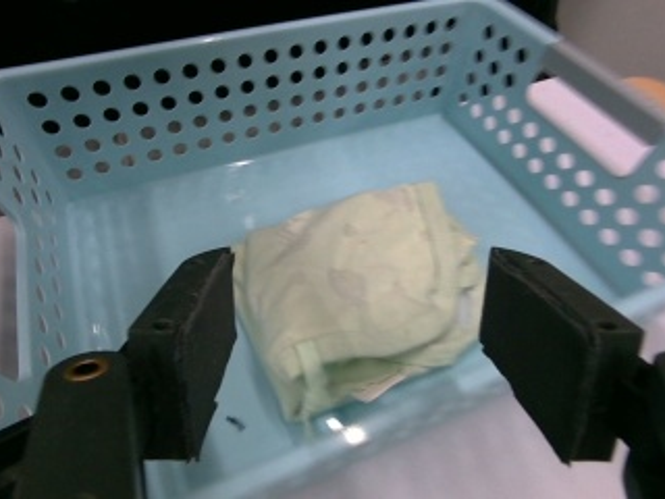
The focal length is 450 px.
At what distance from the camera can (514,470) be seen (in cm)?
18.8

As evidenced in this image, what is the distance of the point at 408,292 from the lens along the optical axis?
21.9cm

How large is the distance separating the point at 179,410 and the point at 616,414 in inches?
2.67

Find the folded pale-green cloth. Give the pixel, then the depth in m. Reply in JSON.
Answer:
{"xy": [358, 290], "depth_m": 0.210}

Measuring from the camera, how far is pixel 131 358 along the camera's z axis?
0.222 ft

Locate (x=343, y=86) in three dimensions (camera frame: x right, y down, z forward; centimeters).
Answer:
(0.7, -10.4, 28.8)

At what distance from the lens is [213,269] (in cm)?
8.9

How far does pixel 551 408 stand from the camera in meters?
0.078

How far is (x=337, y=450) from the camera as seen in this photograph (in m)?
0.112

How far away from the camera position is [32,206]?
208mm

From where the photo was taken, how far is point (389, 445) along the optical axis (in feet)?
0.628

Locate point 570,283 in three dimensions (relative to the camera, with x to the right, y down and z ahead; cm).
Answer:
(4.4, 0.6, 8.5)

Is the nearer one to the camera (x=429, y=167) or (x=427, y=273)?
(x=427, y=273)

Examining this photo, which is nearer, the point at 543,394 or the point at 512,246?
the point at 543,394

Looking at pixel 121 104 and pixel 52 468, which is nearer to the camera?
pixel 52 468

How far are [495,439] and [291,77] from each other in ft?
0.721

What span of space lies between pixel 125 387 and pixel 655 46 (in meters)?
1.572

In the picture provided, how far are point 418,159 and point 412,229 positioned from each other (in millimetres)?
81
